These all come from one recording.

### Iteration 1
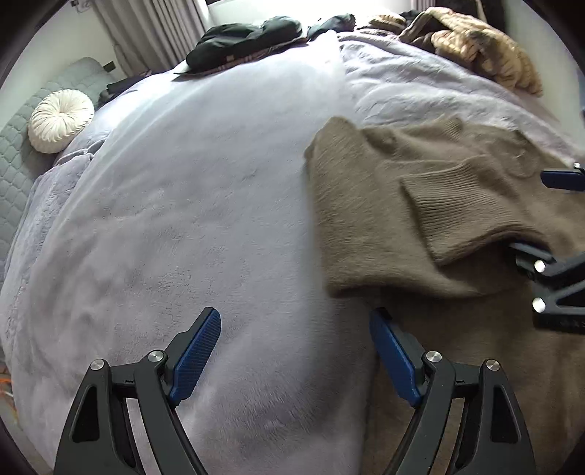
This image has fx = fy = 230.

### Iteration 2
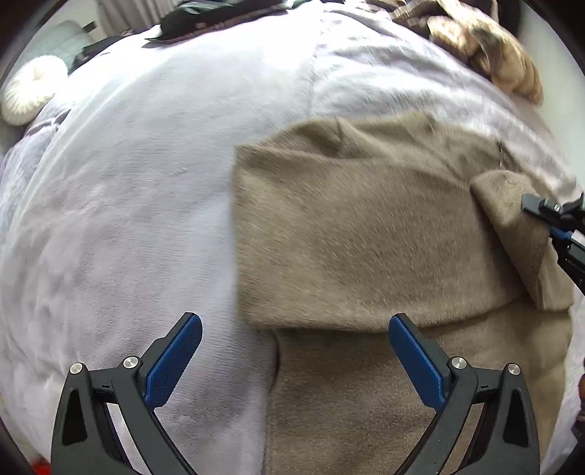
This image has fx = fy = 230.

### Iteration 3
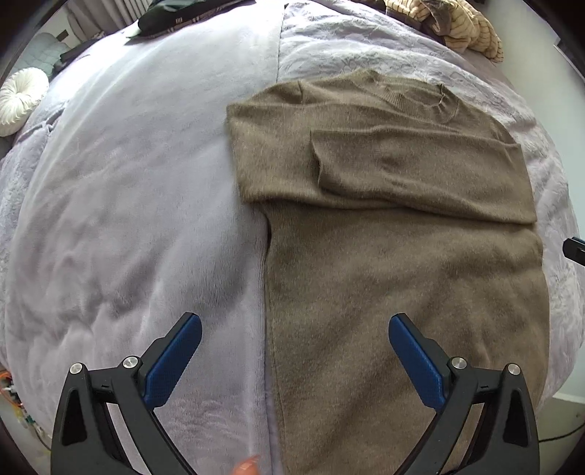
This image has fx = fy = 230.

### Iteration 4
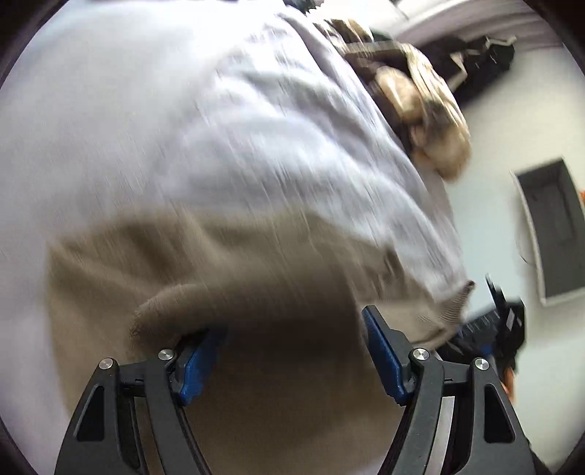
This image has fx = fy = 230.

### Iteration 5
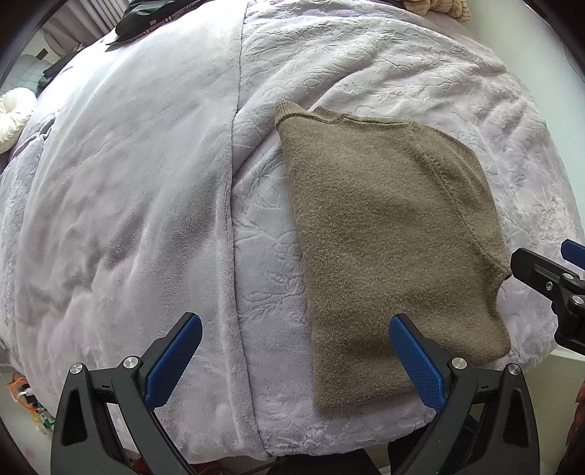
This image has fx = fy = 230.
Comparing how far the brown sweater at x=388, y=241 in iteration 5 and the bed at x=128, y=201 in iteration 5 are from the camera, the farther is the bed.
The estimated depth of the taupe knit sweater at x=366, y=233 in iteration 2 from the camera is 15.3 cm.
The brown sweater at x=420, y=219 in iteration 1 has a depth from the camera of 14.5 cm.
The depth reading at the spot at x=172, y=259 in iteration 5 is 21.6 cm.
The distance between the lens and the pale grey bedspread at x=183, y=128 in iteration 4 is 15.2 cm.
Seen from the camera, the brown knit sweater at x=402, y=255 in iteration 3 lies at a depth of 19.2 cm.
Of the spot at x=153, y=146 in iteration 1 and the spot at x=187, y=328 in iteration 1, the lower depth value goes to the spot at x=187, y=328 in iteration 1.
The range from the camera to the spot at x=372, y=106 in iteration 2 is 20.4 cm.
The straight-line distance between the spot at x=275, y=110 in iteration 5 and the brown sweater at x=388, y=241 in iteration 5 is 19.8 cm.
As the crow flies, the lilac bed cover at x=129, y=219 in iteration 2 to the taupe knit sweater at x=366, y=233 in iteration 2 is 20.4 cm.
